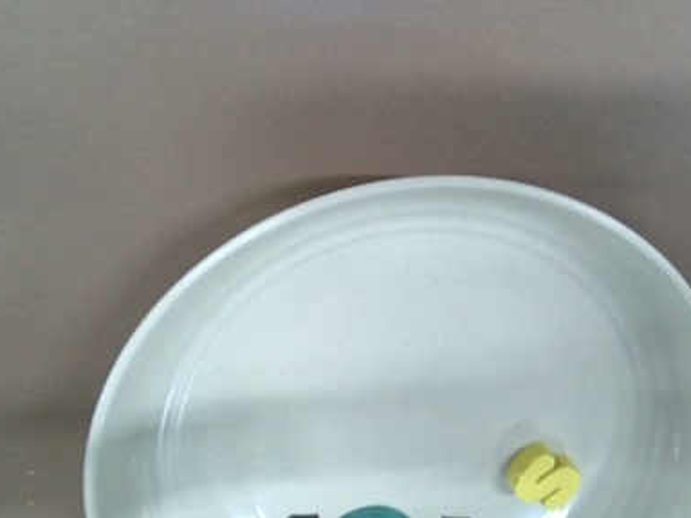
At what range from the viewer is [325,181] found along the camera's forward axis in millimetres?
202

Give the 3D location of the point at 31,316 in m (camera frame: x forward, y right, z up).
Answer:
(0.210, -0.089, -0.017)

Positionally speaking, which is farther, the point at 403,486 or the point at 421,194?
the point at 403,486

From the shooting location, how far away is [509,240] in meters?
0.202

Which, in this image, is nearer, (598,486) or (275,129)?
(275,129)

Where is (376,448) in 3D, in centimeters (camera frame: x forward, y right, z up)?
(22.5, 1.0, -6.2)

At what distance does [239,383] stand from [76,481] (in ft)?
0.210

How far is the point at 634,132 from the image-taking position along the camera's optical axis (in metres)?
0.203

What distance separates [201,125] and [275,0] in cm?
3.8

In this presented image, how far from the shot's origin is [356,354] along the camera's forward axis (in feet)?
0.703

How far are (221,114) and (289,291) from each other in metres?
0.052

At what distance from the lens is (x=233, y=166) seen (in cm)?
20.0

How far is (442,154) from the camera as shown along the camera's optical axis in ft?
0.663

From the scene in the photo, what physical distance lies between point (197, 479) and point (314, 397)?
45 millimetres

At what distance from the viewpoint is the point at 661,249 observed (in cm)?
21.6

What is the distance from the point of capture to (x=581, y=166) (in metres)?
0.205

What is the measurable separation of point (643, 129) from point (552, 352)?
74 millimetres

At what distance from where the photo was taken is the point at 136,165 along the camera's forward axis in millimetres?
198

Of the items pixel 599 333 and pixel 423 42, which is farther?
pixel 599 333

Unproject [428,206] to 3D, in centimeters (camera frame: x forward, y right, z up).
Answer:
(19.5, 2.3, 1.4)

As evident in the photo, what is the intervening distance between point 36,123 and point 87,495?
10.1 cm
